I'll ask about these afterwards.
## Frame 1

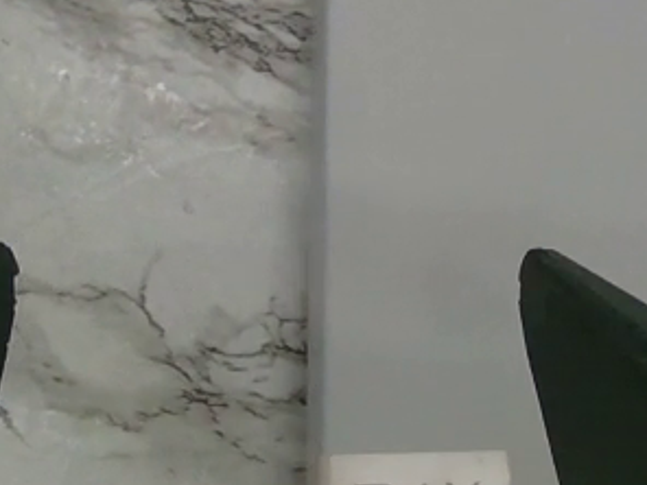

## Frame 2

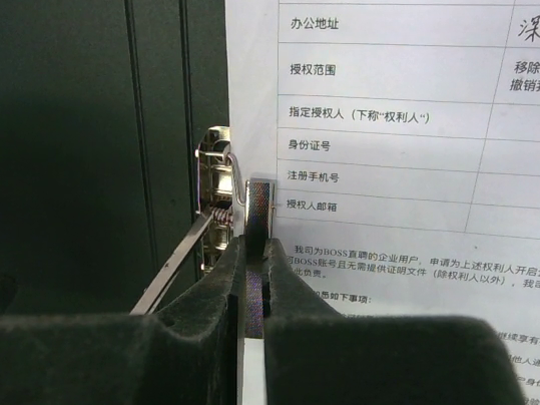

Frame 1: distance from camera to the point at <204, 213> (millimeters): 273
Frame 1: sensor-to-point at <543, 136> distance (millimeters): 273
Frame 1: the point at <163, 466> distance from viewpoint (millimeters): 278
